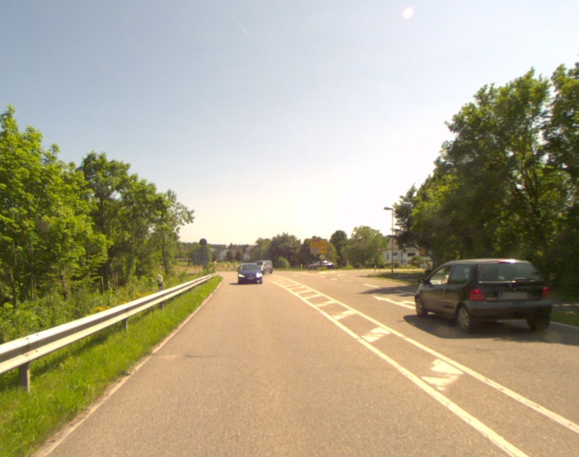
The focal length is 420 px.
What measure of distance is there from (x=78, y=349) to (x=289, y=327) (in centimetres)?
531

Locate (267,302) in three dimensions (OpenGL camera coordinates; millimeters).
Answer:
(-935, -2907, -16285)

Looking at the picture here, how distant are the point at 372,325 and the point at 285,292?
1136cm

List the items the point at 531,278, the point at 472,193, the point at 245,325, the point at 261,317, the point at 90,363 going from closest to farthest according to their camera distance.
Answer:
1. the point at 90,363
2. the point at 531,278
3. the point at 245,325
4. the point at 261,317
5. the point at 472,193

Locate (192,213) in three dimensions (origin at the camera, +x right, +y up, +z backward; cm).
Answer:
(-998, 139, -4253)

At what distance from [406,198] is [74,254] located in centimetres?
3777

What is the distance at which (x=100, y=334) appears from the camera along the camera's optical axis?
22.0ft

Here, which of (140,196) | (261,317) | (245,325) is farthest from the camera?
(140,196)

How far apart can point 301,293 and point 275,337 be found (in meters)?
11.3

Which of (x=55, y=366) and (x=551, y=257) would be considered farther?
(x=551, y=257)

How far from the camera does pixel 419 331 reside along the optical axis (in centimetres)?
921

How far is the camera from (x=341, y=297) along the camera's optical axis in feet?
57.0

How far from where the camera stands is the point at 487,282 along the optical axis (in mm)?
8373

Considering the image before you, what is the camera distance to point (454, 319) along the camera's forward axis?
29.2ft

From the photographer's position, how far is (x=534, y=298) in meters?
6.98

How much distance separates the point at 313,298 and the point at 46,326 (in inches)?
391

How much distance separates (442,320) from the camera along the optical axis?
31.1 ft

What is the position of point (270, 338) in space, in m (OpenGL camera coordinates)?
(-0.43, -2.32, -8.67)

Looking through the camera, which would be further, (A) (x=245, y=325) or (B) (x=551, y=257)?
(B) (x=551, y=257)

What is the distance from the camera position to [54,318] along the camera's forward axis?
11.9 metres

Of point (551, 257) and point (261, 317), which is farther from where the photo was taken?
point (551, 257)

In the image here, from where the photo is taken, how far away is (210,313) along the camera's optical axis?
526 inches

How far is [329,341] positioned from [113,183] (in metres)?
21.9
